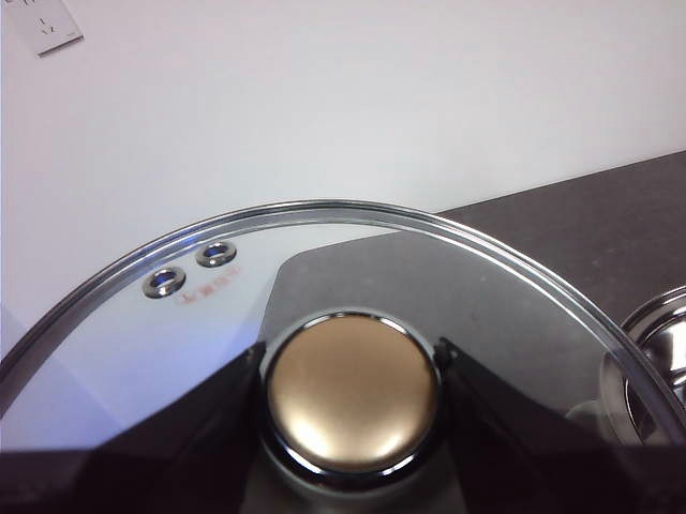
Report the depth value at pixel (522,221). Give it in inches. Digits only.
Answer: 31.7
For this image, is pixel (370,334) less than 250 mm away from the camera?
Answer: yes
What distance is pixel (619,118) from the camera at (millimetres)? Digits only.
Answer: 790
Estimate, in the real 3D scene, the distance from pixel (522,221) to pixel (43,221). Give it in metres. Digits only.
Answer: 0.820
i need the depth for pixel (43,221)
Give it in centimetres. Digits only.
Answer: 85.2
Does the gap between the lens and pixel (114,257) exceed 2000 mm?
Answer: no
